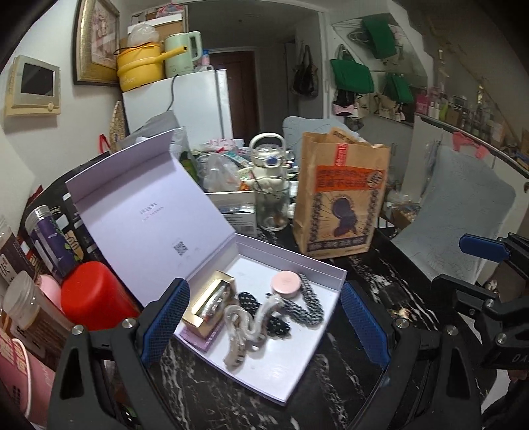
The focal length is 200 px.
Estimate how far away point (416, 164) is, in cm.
125.5
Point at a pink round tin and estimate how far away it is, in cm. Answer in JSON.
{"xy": [286, 281], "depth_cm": 33.4}
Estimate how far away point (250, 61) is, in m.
2.858
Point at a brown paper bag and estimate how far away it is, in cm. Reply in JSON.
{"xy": [339, 195], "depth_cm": 31.9}
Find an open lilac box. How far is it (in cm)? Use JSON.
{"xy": [299, 370], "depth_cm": 22.6}
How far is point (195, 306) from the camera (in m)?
0.257
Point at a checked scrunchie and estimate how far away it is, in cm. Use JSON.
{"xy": [309, 303], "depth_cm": 29.6}
